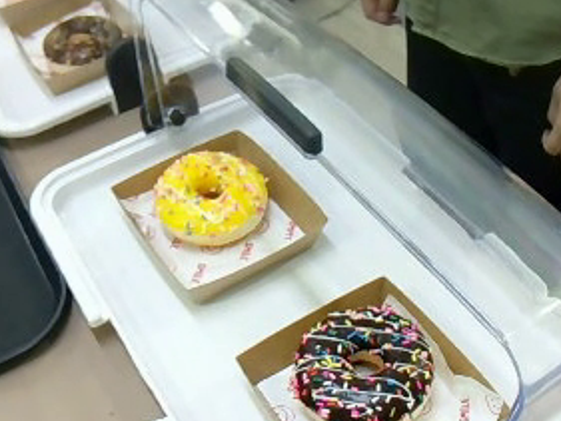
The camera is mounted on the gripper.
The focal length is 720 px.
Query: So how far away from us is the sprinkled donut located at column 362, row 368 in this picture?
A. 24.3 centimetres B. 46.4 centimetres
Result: B.
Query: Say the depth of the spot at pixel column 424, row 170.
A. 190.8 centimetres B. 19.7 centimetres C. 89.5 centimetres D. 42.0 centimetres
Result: D.
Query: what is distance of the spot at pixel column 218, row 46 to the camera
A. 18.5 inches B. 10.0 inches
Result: A.
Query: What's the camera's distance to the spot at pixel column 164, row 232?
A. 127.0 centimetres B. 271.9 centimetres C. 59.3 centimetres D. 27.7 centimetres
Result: C.
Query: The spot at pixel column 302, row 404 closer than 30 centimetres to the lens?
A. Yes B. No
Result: B.
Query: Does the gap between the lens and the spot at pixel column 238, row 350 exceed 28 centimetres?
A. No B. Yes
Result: B.
